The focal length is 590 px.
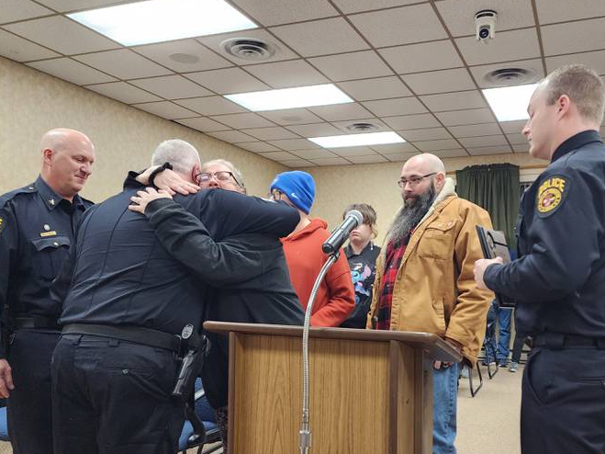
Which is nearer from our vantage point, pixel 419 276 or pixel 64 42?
pixel 419 276

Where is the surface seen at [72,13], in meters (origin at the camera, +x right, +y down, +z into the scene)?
(-1.49, -1.39, 3.88)

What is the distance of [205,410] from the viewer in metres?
2.60

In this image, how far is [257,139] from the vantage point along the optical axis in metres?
7.40

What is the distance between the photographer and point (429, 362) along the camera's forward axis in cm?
154

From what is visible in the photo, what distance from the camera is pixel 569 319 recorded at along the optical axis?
4.56ft

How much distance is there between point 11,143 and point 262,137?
123 inches

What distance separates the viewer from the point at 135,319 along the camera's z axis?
60.5 inches

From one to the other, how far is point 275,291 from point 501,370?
5.91 m

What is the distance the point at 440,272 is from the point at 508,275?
73 cm

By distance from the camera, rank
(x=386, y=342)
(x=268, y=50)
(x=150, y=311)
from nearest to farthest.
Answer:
1. (x=386, y=342)
2. (x=150, y=311)
3. (x=268, y=50)

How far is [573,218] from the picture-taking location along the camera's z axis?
136 centimetres

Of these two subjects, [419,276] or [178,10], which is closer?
[419,276]

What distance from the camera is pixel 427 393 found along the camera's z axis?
1548 millimetres

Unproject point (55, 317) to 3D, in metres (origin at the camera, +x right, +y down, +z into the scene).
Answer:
(-0.88, 0.32, 2.10)

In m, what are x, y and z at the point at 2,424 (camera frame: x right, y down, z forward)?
(-1.28, 0.84, 2.51)

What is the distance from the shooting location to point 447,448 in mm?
2093

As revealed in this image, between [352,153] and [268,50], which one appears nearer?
[268,50]

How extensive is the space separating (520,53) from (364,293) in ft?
7.57

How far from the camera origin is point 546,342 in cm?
143

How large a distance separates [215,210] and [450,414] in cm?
116

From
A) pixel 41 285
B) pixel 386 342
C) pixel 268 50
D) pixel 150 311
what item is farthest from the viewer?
pixel 268 50

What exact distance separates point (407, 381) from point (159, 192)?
2.77 ft
